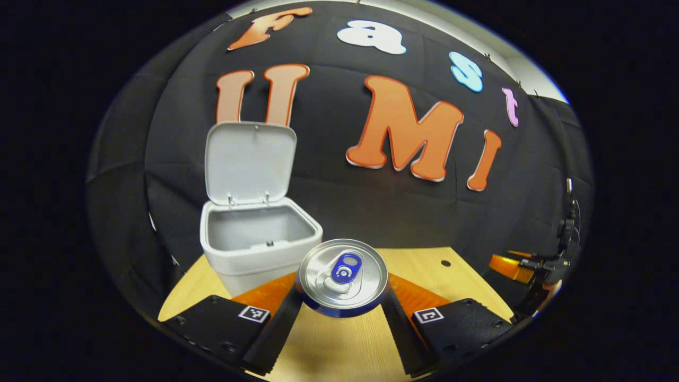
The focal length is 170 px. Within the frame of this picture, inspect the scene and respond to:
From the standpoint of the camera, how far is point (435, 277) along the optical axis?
1.356 ft

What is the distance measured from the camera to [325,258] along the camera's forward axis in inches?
4.40

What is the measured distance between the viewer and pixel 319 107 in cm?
36.5

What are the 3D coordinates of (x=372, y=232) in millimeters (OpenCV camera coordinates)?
(113, 150, 570)

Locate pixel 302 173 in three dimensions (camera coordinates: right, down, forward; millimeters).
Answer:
(-100, -64, 448)

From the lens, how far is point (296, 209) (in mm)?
397

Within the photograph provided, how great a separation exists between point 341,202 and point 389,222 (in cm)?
18.8

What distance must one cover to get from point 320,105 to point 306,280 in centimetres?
40.9

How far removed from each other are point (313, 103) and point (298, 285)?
41.6 cm

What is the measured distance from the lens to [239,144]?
29.3 centimetres

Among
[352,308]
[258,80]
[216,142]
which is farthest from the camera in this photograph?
[258,80]

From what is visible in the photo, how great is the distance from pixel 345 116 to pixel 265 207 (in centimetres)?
32.0

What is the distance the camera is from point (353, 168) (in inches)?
17.78

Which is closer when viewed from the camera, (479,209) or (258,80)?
(258,80)

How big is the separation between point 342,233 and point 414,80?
1.916ft

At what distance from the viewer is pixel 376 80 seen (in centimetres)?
32.5

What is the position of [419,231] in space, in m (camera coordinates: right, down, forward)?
(0.306, 0.162, 0.583)

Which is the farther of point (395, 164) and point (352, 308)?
point (395, 164)

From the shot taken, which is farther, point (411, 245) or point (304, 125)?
point (411, 245)

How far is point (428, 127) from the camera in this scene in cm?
38.6

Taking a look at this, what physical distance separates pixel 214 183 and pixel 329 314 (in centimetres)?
34.6

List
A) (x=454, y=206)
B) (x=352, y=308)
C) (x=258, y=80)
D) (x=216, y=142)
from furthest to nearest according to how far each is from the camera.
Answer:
(x=454, y=206) > (x=258, y=80) > (x=216, y=142) > (x=352, y=308)

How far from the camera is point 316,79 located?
12.86 inches
